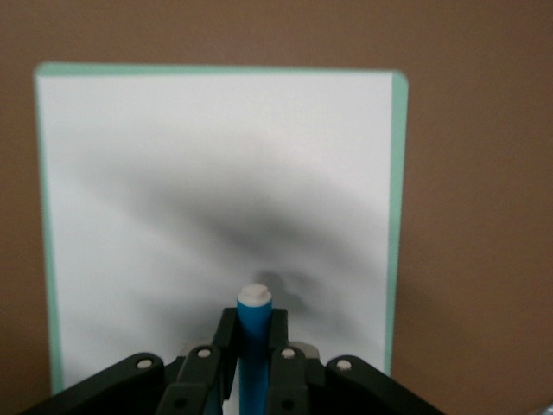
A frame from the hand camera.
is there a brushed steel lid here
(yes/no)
No
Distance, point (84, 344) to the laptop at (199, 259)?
Not in this picture
What's the depth of the blue marker in this frame?
5.9 in
